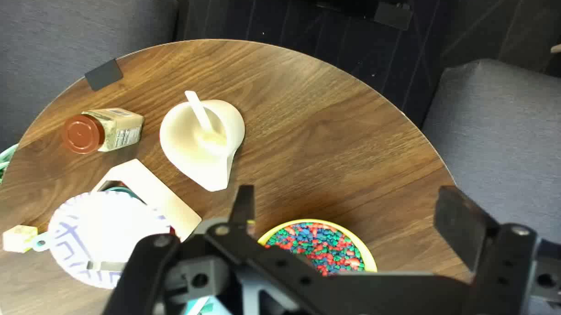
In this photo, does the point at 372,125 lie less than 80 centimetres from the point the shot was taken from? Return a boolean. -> True
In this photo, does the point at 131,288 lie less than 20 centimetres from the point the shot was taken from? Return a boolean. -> True
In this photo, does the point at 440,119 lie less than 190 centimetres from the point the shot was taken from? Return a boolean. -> True
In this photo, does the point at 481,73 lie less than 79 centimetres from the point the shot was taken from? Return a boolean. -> False
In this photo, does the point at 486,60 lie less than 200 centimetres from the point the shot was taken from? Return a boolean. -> True
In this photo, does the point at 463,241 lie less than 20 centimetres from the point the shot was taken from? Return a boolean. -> True
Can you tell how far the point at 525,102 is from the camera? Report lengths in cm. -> About 103.5 centimetres.
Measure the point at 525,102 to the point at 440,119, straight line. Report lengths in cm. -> Around 24.9 centimetres, point to point.
